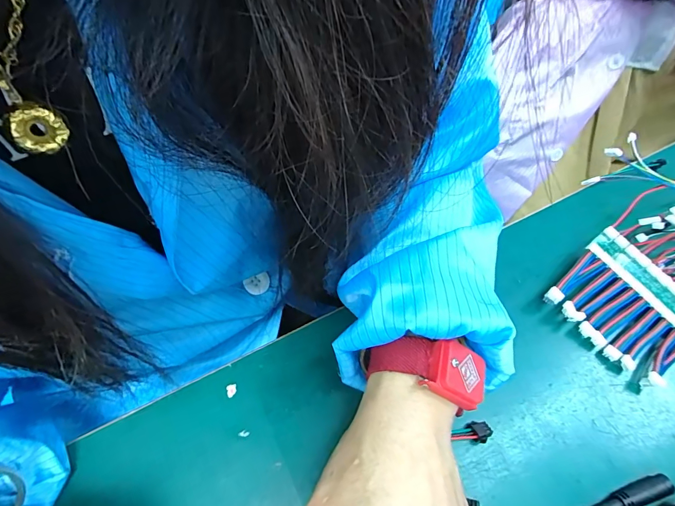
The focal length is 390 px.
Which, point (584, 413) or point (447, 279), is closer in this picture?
point (447, 279)

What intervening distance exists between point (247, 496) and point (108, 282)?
15.1cm

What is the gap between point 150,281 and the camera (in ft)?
0.61

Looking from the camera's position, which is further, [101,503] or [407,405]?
[101,503]

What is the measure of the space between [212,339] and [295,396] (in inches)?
2.81

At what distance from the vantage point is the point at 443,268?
0.673 ft

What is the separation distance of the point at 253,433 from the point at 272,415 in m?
0.02

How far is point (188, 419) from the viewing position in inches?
9.94

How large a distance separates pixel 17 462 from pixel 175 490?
83 mm

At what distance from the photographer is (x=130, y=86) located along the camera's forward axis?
0.420 feet

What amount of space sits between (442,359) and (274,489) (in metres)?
0.13

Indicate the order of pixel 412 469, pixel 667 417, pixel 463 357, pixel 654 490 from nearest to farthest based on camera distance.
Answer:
1. pixel 412 469
2. pixel 463 357
3. pixel 654 490
4. pixel 667 417

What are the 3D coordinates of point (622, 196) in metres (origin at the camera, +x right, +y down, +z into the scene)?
(0.246, -0.049, 0.336)

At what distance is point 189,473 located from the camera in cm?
23.9

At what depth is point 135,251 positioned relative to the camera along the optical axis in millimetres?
170

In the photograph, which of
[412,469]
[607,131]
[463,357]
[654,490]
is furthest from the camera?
[607,131]

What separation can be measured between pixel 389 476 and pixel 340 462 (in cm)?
2.5

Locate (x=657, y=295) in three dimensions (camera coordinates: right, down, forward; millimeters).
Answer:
(236, 31, 287)

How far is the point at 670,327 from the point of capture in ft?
0.91

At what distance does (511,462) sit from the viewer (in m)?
0.24

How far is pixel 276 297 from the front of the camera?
0.29 metres

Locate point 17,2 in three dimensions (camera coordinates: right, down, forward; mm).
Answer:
(-97, -76, 121)

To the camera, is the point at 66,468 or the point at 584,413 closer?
the point at 66,468
